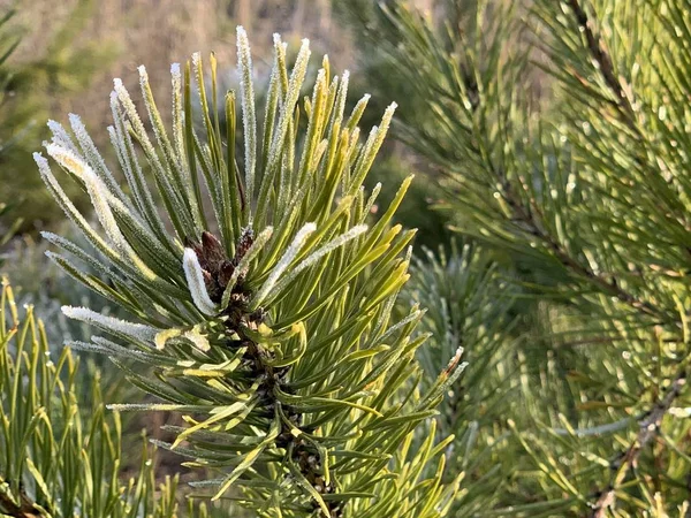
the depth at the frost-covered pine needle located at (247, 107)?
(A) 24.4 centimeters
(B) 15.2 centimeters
(A)
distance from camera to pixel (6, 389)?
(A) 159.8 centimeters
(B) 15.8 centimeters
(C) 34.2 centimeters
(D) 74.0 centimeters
(C)
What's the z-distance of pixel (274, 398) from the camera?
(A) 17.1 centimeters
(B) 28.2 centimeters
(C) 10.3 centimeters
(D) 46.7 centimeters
(B)
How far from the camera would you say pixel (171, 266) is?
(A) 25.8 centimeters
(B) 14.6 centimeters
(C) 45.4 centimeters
(A)
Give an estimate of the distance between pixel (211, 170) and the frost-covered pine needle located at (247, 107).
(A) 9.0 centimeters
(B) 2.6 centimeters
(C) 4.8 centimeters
(B)
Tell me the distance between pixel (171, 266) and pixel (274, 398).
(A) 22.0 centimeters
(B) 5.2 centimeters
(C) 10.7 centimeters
(B)
